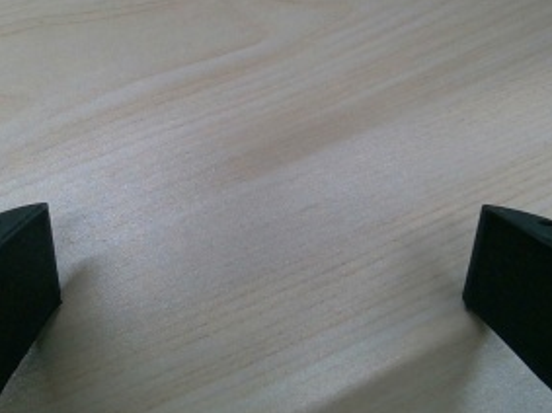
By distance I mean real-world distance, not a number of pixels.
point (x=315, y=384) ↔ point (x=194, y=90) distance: 8.6 cm
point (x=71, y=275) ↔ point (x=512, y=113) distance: 13.1 cm
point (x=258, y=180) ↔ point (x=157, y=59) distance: 5.2 cm
